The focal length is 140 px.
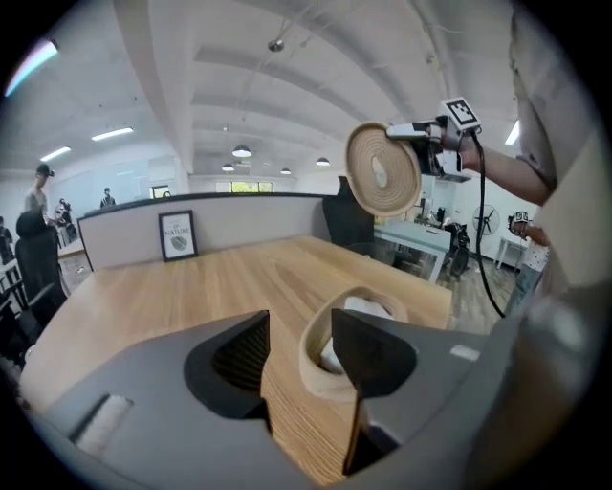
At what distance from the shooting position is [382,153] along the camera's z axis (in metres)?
0.26

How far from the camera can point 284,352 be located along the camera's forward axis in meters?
0.22

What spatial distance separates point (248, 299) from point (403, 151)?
1.618 ft

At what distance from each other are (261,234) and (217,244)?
0.782 ft

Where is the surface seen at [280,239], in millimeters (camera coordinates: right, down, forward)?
(-135, -21, 833)

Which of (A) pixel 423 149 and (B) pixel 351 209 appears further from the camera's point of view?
(B) pixel 351 209

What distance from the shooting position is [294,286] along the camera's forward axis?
41.0cm

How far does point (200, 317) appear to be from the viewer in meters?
0.26

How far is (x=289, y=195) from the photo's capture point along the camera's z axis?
836 millimetres

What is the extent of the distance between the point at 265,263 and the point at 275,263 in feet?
0.13

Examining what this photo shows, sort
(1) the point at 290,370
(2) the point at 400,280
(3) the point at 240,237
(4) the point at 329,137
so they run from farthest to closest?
(4) the point at 329,137 > (3) the point at 240,237 > (2) the point at 400,280 > (1) the point at 290,370

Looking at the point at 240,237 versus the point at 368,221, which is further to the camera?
the point at 368,221

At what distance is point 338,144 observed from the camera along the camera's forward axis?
5667mm

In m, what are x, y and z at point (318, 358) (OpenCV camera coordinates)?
(0.021, 0.160, 0.168)

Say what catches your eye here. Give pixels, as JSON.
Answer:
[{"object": "lid", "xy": [382, 182]}, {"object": "box", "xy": [320, 368]}]

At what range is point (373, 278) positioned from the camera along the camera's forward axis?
45.9cm

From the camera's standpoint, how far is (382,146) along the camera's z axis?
0.25 m

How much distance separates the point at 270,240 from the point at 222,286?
0.46 m
